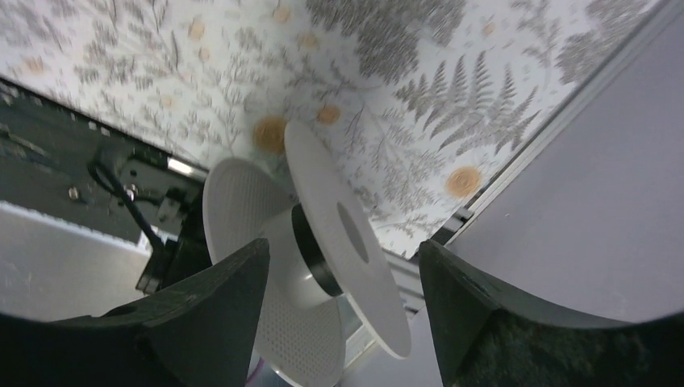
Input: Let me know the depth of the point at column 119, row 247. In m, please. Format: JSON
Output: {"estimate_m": 0.381}
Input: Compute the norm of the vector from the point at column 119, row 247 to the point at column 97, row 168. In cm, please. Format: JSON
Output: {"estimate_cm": 10.1}
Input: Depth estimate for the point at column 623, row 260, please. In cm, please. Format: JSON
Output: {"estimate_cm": 32.1}
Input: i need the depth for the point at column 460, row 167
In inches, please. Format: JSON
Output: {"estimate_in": 15.2}
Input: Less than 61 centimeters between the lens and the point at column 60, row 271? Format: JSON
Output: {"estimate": true}
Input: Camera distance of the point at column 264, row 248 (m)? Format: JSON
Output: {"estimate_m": 0.135}
